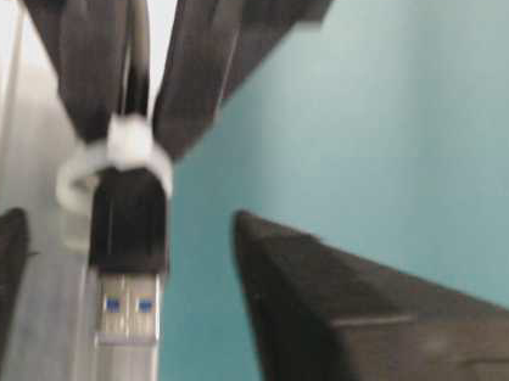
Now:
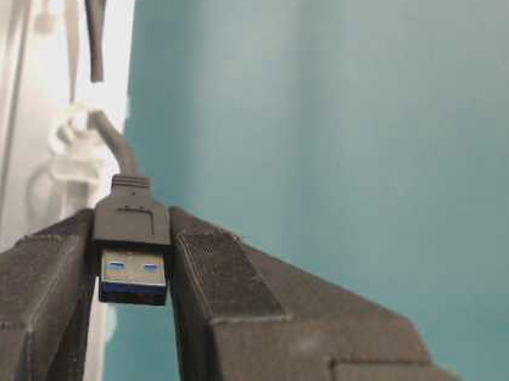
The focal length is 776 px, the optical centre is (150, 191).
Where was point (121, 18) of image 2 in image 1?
out of view
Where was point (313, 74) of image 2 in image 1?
[434, 71]
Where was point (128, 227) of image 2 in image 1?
moved
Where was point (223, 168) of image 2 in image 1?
[312, 212]
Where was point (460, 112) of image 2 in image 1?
out of view
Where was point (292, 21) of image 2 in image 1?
out of view
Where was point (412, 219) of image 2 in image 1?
out of view
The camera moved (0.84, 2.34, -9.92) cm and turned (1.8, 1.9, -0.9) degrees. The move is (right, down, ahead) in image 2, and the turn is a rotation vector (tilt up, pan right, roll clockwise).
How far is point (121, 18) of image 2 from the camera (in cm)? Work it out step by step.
Match in image 1: out of view, so can't triangulate
Depth ≈ 31.9 cm
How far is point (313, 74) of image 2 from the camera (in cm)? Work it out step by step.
Match in image 1: (434, 71)
Lens distortion: small
Without the rotation = (434, 71) rotated by (-1.8, -1.9, 0.9) degrees = (406, 101)
Shift in x = 406 - 313 = 93 px
Pixels from centre = 406 - 150 = 256 px
Depth = (focal length × move right - pixels from centre × move ahead) / shift = (776 × 0.84 - 256 × (-9.92)) / 93 = (651.84 - (-2539.52)) / 93 = 3191.36 / 93 = 34.3 cm
